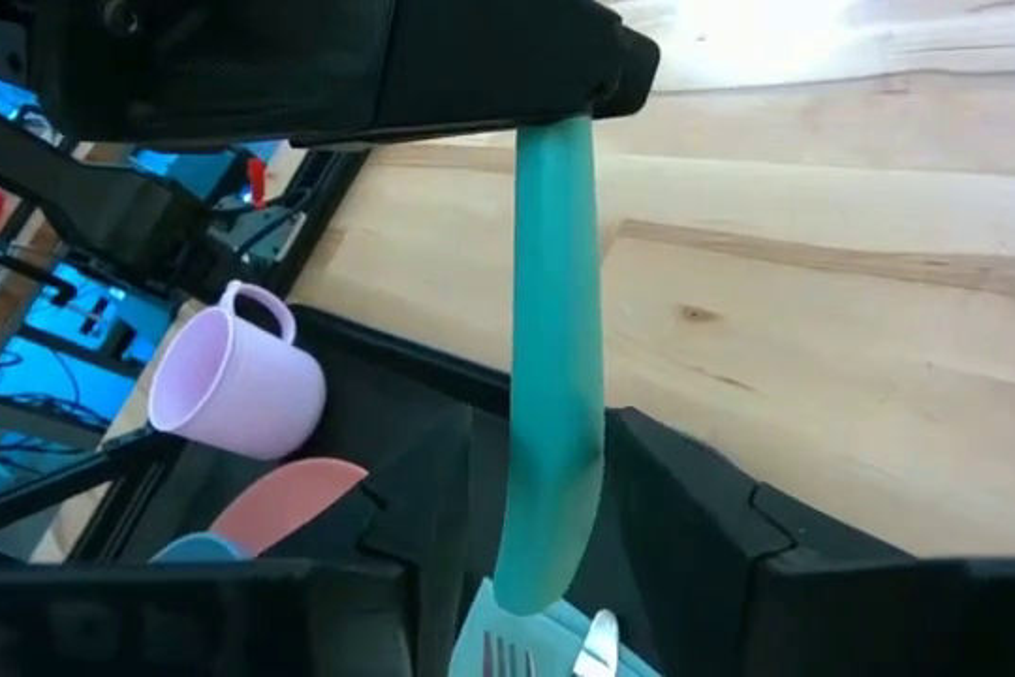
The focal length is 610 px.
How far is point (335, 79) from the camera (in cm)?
8.4
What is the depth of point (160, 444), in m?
0.50
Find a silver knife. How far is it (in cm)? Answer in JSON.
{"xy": [600, 640], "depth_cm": 26.0}
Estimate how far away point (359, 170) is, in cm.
56.4
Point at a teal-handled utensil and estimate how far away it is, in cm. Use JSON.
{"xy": [555, 480], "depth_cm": 10.7}
